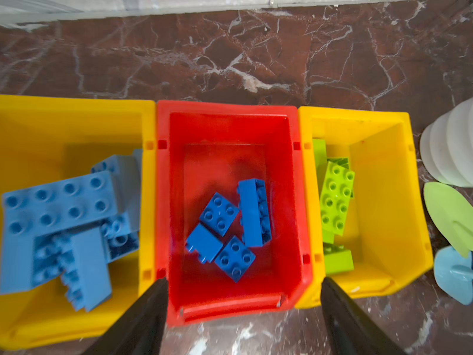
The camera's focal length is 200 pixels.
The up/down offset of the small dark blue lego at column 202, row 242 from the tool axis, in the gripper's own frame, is 0.051 m down.
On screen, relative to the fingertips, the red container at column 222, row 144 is higher.
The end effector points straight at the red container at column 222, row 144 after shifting 0.023 m to the left and 0.012 m up.
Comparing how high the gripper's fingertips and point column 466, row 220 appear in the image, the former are lower.
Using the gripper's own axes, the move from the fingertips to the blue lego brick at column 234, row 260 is 0.008 m to the left, 0.077 m down and 0.086 m forward.
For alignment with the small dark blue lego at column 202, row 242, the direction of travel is left.
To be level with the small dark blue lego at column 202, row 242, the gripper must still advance 0.085 m.
